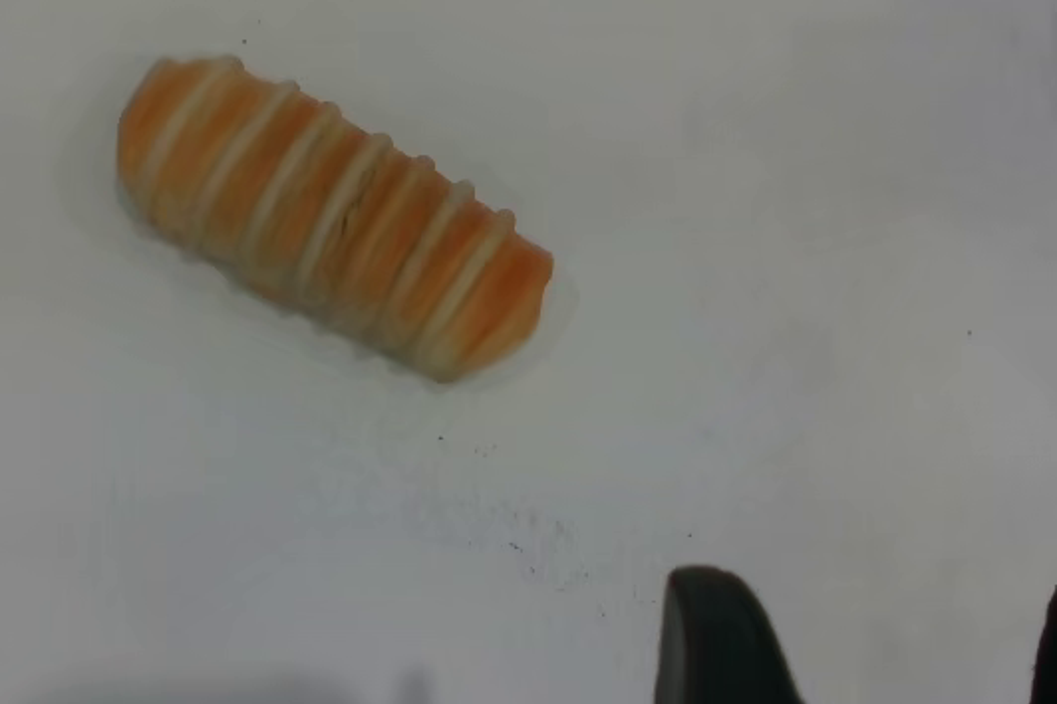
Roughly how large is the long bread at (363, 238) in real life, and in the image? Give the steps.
True span: about 13.2 cm
Edges: (126, 105), (531, 333)
Span in the image = sqrt((531 - 126)^2 + (333 - 105)^2) = 465 px
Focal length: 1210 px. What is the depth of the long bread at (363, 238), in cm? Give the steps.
Distance from the camera = focal length * true span / span in the image = 1210 * 13.2 / 465 = 34.3 cm
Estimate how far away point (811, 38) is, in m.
0.44
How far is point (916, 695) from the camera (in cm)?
35.7
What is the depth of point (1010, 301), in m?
0.41
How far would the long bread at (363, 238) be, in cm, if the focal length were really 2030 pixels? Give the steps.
Distance from the camera = focal length * true span / span in the image = 2030 * 13.2 / 465 = 57.6 cm
